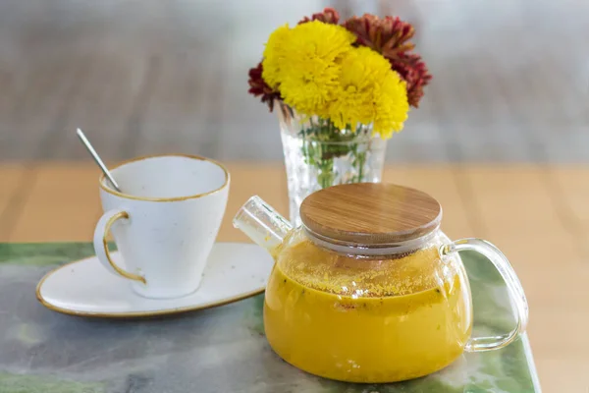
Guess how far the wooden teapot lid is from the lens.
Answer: About 79.8 cm.
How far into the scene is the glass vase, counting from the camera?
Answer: About 101.3 cm.
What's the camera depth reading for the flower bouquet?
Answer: About 94.7 cm.
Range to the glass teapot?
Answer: About 78.5 cm.
